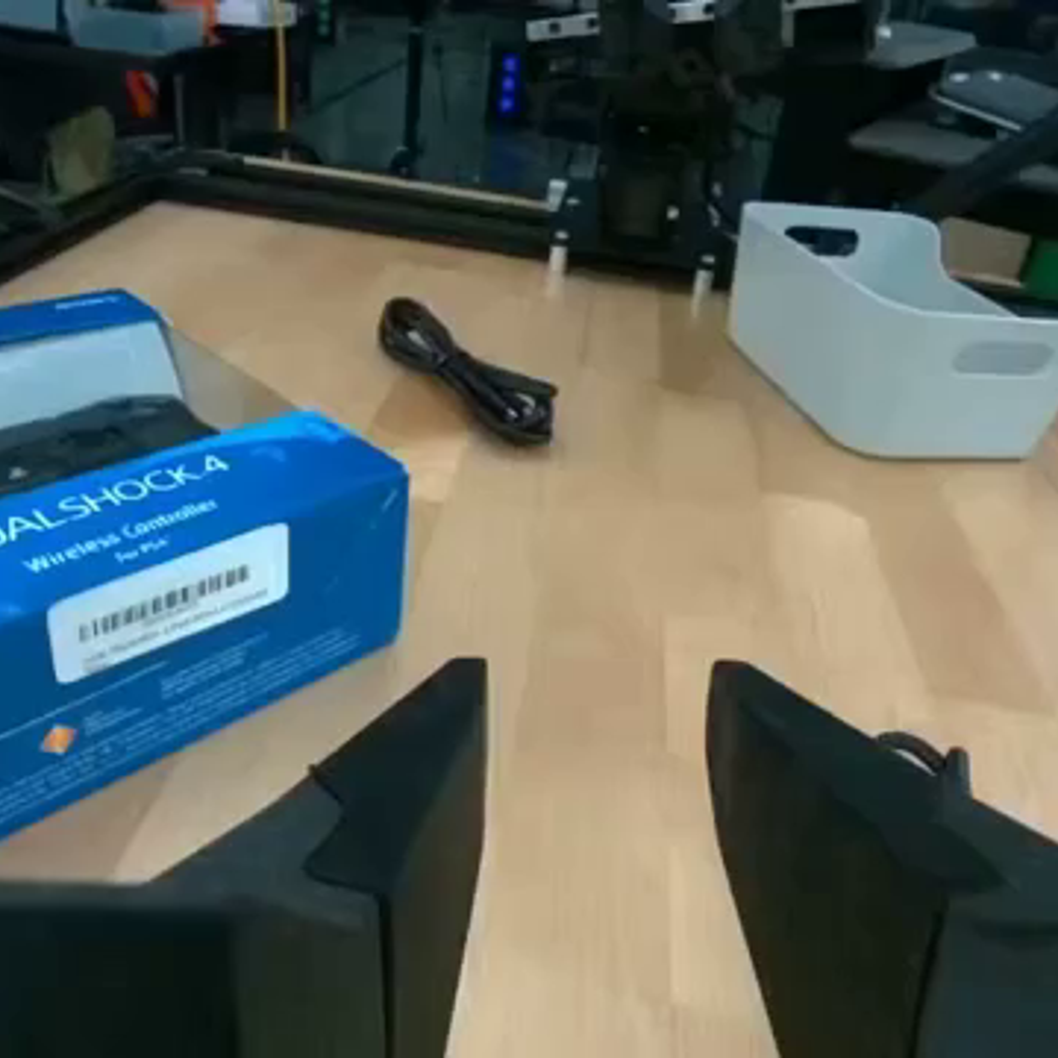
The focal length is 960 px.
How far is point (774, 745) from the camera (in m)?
0.08
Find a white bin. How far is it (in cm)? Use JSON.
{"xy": [930, 377], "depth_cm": 46.6}
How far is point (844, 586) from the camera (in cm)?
39.3
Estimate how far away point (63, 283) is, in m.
0.56
